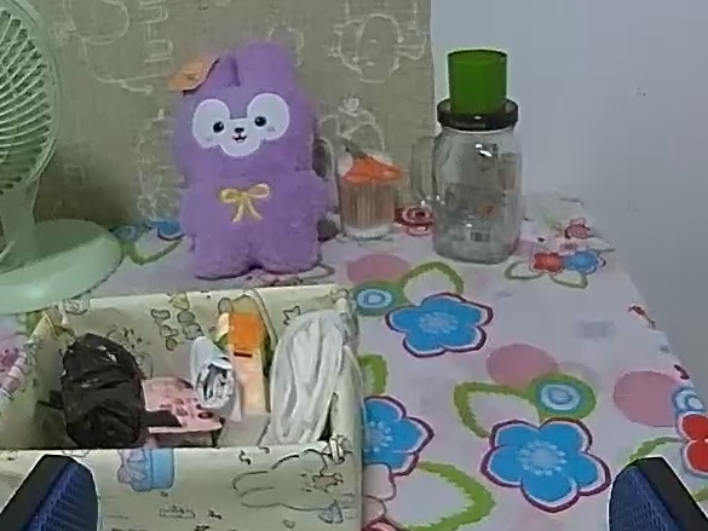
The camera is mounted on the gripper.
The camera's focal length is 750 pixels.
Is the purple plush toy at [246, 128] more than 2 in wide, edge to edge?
yes
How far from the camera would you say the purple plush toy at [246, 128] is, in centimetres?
67.2 cm
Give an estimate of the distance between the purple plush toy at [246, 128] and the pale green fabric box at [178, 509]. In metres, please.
0.409 m
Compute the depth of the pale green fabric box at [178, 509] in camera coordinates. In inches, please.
13.6 in
